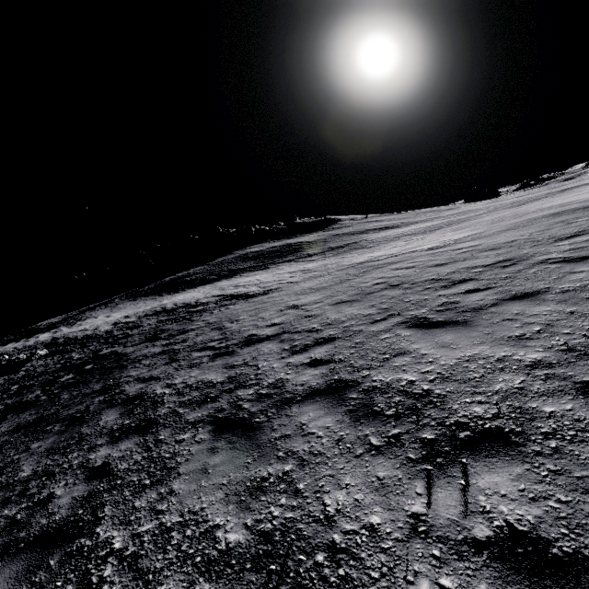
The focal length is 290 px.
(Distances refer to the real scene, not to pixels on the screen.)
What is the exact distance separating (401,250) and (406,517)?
1855 centimetres

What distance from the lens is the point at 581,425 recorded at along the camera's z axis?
2.65 m

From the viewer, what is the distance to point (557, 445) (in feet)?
8.40

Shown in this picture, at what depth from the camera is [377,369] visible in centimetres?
482

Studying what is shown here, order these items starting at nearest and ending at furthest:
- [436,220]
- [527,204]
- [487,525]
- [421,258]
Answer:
[487,525], [421,258], [527,204], [436,220]

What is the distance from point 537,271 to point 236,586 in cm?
795

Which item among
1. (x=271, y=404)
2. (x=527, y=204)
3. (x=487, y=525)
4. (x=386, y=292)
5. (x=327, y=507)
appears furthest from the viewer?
(x=527, y=204)

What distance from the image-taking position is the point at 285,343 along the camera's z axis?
7.64 m

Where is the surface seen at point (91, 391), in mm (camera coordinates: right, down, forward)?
(-6767, 3238, 9820)

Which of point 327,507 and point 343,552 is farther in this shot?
point 327,507

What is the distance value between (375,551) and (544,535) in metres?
1.18

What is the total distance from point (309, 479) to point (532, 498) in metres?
1.97

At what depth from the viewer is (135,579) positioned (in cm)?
285

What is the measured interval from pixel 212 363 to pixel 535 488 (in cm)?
722

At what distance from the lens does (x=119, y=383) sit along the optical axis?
959cm

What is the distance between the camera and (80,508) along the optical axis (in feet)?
13.8

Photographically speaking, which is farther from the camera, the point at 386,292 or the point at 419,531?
the point at 386,292

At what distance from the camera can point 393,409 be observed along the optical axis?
12.4ft

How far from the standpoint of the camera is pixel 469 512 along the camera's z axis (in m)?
2.32

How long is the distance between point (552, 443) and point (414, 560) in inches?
63.1

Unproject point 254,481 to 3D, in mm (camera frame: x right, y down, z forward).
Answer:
(-473, 2212, 3479)

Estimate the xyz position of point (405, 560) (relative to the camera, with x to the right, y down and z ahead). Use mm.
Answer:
(818, 1965, 2172)

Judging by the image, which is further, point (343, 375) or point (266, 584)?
point (343, 375)
